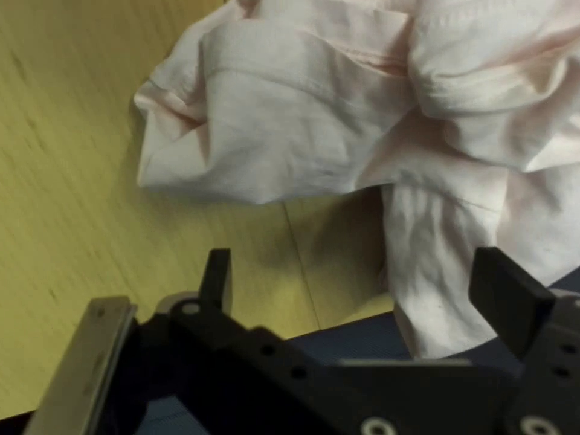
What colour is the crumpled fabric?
Pale pink
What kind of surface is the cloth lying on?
A light wooden surface
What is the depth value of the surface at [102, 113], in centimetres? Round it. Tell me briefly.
It's 21 cm away.
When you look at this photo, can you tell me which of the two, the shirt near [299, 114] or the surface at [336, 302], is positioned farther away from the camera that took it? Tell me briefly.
The surface at [336, 302] is deeper.
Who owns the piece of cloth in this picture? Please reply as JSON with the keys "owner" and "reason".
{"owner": null, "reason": "The photo doesn't show who the cloth belongs to."}
